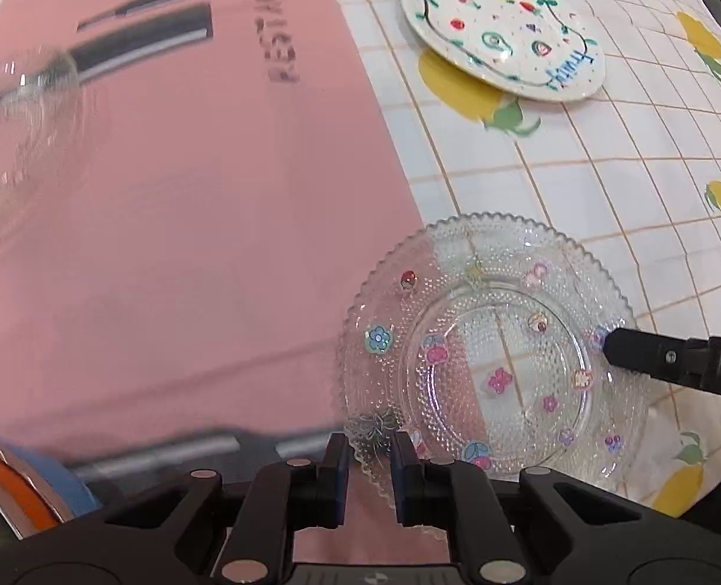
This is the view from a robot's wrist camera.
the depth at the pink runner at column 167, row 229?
About 7.4 inches.
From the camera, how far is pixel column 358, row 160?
About 8.2 inches.
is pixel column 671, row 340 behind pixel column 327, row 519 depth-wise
Yes.
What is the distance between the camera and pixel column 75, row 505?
About 4.1 inches.
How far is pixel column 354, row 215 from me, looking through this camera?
About 7.8 inches.
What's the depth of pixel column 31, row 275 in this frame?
About 6.9 inches.
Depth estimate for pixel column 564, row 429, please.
About 6.8 inches.
